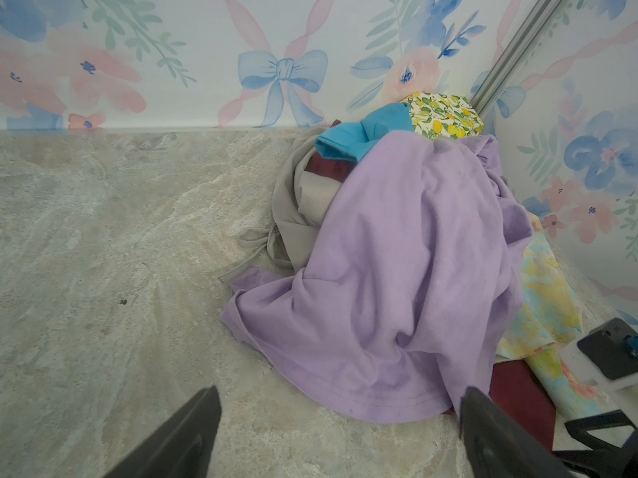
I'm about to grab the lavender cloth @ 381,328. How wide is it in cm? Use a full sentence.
The breadth of the lavender cloth @ 381,328 is about 21.5 centimetres.
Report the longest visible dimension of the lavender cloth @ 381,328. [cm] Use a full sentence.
From one end to the other, the lavender cloth @ 381,328 is roughly 32.3 centimetres.
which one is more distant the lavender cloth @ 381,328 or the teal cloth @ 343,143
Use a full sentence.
Between the lavender cloth @ 381,328 and the teal cloth @ 343,143, the one lying at greater depth is the teal cloth.
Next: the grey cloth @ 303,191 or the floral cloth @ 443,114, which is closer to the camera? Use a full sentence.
Of the grey cloth @ 303,191 and the floral cloth @ 443,114, the lower depth value goes to the grey cloth.
